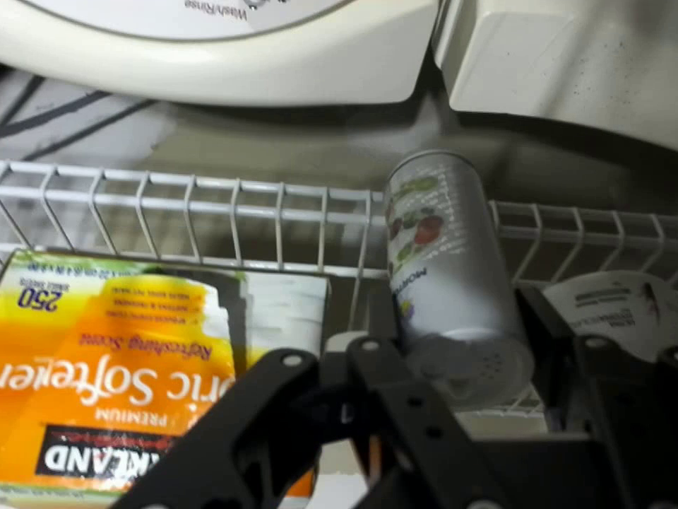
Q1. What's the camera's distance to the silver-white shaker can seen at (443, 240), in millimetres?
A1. The depth of the silver-white shaker can seen at (443, 240) is 165 millimetres.

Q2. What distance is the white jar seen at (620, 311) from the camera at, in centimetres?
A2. From the lens, the white jar seen at (620, 311) is about 28.8 centimetres away.

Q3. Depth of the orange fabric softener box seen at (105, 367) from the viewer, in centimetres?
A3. In camera coordinates, the orange fabric softener box seen at (105, 367) has a depth of 25.3 centimetres.

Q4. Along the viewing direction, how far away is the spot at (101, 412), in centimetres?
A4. From the lens, the spot at (101, 412) is about 24.8 centimetres away.

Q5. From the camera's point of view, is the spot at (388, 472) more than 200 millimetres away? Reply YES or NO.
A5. NO.

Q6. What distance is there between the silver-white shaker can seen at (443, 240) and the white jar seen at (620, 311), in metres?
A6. The white jar seen at (620, 311) lies at a distance from the silver-white shaker can seen at (443, 240) of about 0.181 metres.

